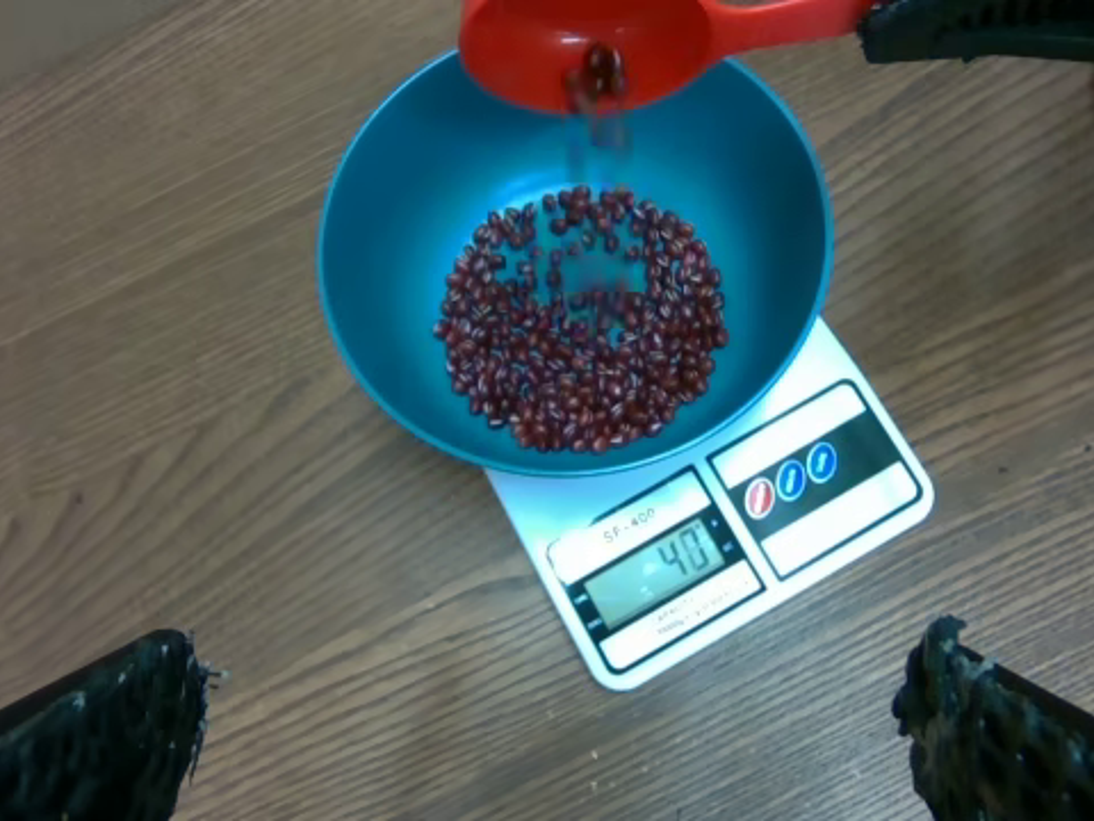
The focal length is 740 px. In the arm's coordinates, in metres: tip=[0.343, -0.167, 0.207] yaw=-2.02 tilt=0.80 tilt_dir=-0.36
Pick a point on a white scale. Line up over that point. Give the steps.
White scale: pixel (675, 546)
Where the gripper would land: (604, 672)
Gap right in the image ≈ 0.028 m
Gap up in the image ≈ 0.047 m
Image right, in the arm's axes = (cos(yaw), sin(yaw)) = (cos(-2.02), sin(-2.02)) = (-0.434, -0.901)
Image up, in the arm's axes = (-sin(yaw), cos(yaw)) = (0.901, -0.434)
Move = gap right × image right + gap up × image up = 0.028 × (-0.434, -0.901) + 0.047 × (0.901, -0.434) = (0.030, -0.046) m
New position = tip + move = (0.343, -0.167) + (0.030, -0.046) = (0.373, -0.213) m
Distance to move = √(0.030² + (-0.046)²) = 0.055 m
Lined up before moving (within 0.02 m)? 0.055 ≥ 0.02, so no
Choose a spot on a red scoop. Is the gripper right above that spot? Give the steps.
Red scoop: pixel (527, 37)
Where the gripper would land: (604, 672)
Gap right in the image ≈ -0.013 m
Gap up in the image ≈ 0.150 m
Image right, in the arm's axes = (cos(yaw), sin(yaw)) = (cos(-2.02), sin(-2.02)) = (-0.434, -0.901)
Image up, in the arm's axes = (-sin(yaw), cos(yaw)) = (0.901, -0.434)
Move = gap right × image right + gap up × image up = -0.013 × (-0.434, -0.901) + 0.150 × (0.901, -0.434) = (0.141, -0.053) m
New position = tip + move = (0.343, -0.167) + (0.141, -0.053) = (0.484, -0.220) m
Distance to move = √(0.141² + (-0.053)²) = 0.151 m
Lined up (within 0.02 m)? 0.151 ≥ 0.02, so no
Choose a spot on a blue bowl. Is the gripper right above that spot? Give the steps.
Blue bowl: pixel (452, 158)
Where the gripper would land: (604, 672)
Gap right in the image ≈ -0.056 m
Gap up in the image ≈ 0.190 m
Image right, in the arm's axes = (cos(yaw), sin(yaw)) = (cos(-2.02), sin(-2.02)) = (-0.434, -0.901)
Image up, in the arm's axes = (-sin(yaw), cos(yaw)) = (0.901, -0.434)
Move = gap right × image right + gap up × image up = -0.056 × (-0.434, -0.901) + 0.190 × (0.901, -0.434) = (0.195, -0.032) m
New position = tip + move = (0.343, -0.167) + (0.195, -0.032) = (0.538, -0.199) m
Distance to move = √(0.195² + (-0.032)²) = 0.198 m
Lined up (within 0.02 m)? 0.198 ≥ 0.02, so no
